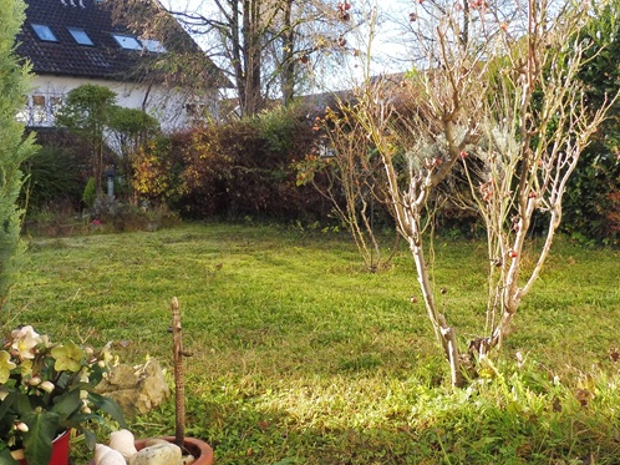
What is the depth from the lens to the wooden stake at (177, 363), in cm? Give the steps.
Opposite edges: (176, 296), (180, 447)
Physical span parallel to the image plane ≈ 34.5 cm
Span in the image = √((180 − 176)² + (447 − 296)²) = 151 px
Focal length ≈ 720 px
Distance from the camera = focal length × physical span / span in the image = 720 × 34.5 / 151 = 164.5 cm
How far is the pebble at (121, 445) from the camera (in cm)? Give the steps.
Opposite edges: (125, 429), (126, 459)
Physical span parallel to the image plane ≈ 6.9 cm
Span in the image = √((126 − 125)² + (459 − 429)²) = 30 px
Distance from the camera = focal length × physical span / span in the image = 720 × 6.9 / 30 = 165.6 cm
